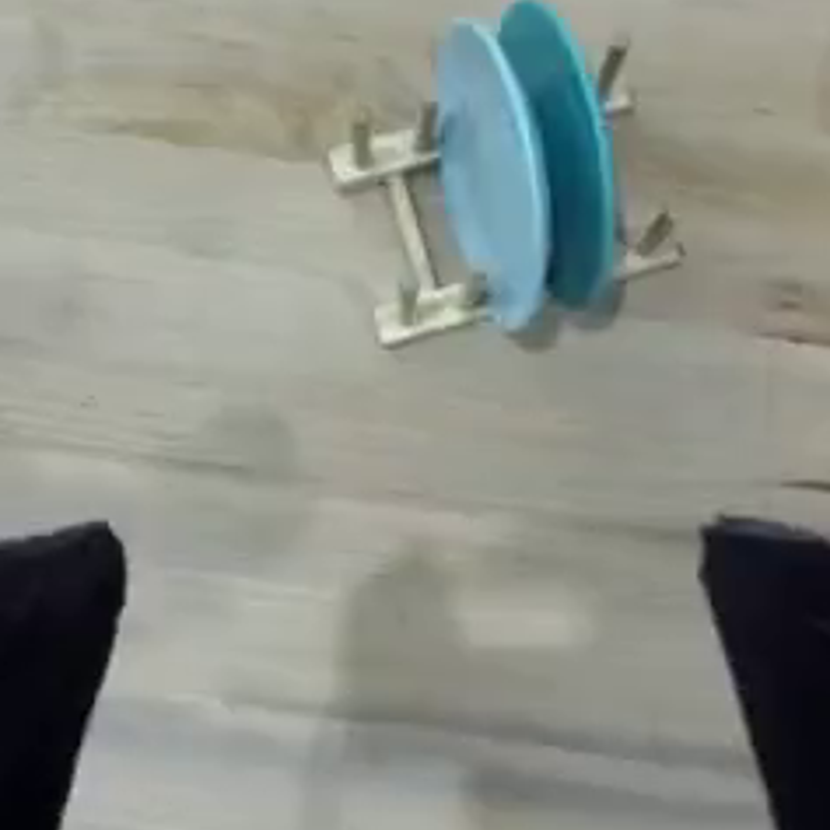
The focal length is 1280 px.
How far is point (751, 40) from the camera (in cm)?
54.3
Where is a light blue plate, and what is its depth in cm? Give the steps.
Position in the image: (495, 152)
Edges: (472, 24), (515, 325)
Size in pixels = √((515 − 472)² + (325 − 24)²) = 304 px
Real size ≈ 10.7 cm
Depth = focal length × real size ÷ size in pixels = 1280 × 10.7 ÷ 304 = 45.1 cm
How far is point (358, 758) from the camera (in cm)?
51.6
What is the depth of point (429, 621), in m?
0.521
